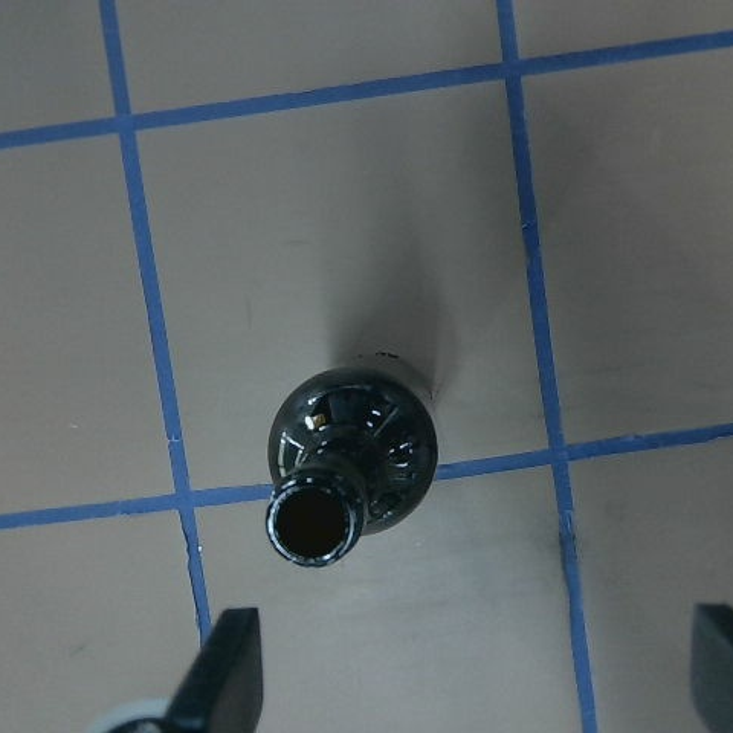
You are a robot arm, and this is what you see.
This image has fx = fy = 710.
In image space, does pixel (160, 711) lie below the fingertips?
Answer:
Yes.
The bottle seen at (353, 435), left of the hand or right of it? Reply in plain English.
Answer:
The lateral correction needed for the bottle seen at (353, 435) is to the left.
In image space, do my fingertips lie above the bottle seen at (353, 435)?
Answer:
No.
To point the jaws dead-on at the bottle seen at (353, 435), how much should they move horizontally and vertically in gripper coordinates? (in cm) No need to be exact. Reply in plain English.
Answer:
The in-plane displacement from the gripper axis to the bottle seen at (353, 435) amounts to 4cm left and 2cm up.
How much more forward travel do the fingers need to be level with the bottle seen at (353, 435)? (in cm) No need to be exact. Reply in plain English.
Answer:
Along where the gripper points, the separation between its tips and the bottle seen at (353, 435) is 11cm.
